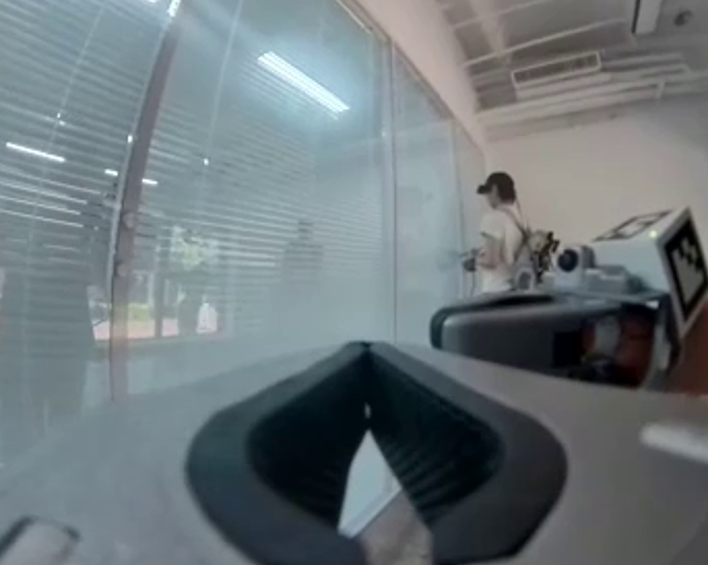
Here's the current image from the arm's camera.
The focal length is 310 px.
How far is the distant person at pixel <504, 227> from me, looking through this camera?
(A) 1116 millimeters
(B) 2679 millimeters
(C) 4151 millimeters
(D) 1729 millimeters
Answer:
(D) 1729 millimeters
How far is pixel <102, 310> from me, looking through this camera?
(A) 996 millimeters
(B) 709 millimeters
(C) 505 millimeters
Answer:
(C) 505 millimeters
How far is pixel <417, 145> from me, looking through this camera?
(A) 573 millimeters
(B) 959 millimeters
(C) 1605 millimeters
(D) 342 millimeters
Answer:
(C) 1605 millimeters
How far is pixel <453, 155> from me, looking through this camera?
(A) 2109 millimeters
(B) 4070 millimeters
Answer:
(A) 2109 millimeters
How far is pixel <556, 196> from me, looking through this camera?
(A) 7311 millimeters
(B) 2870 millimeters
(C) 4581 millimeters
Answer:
(B) 2870 millimeters
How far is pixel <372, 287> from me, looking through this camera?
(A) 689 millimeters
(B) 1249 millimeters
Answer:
(B) 1249 millimeters
